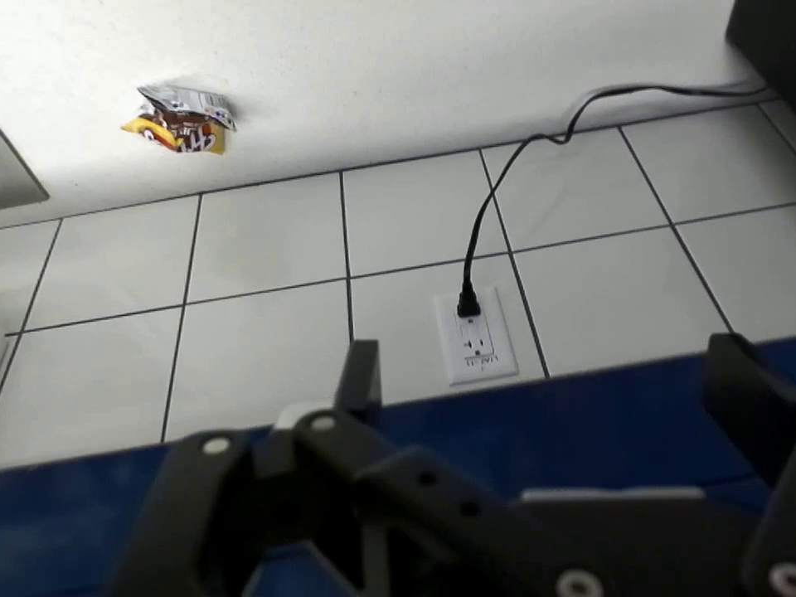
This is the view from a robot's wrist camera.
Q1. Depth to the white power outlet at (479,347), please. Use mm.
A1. Depth: 674 mm.

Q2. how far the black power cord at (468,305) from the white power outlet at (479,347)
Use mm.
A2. About 56 mm, straight-line.

